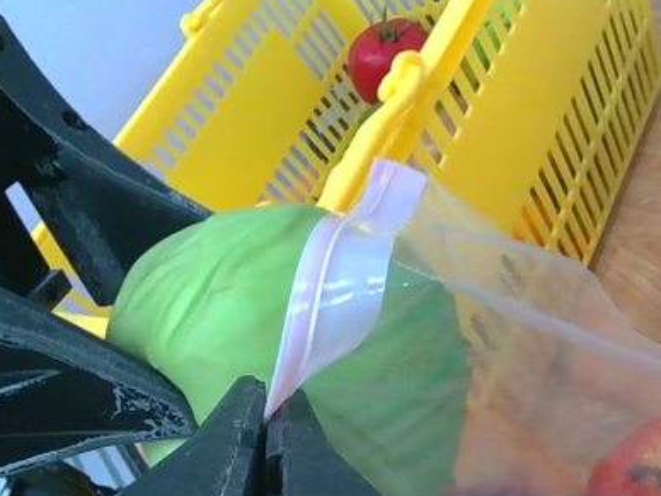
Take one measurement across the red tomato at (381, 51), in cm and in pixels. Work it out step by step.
True span ≈ 7.1 cm
Opposite edges: (354, 84), (408, 19)
Apparent span = √((408 - 354)² + (84 - 19)²) = 85 px
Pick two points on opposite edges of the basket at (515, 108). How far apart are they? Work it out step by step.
True span ≈ 37.4 cm
Opposite edges: (182, 24), (658, 90)
Apparent span = √((658 - 182)² + (90 - 24)²) = 481 px
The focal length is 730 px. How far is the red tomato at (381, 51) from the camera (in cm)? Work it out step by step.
Distance from the camera = focal length × true span / apparent span = 730 × 7.1 / 85 = 61.0 cm
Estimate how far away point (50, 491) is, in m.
0.524
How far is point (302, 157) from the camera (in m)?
0.669
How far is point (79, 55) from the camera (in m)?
0.758
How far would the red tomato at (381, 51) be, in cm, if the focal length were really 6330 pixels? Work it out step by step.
Distance from the camera = focal length × true span / apparent span = 6330 × 7.1 / 85 = 528.7 cm
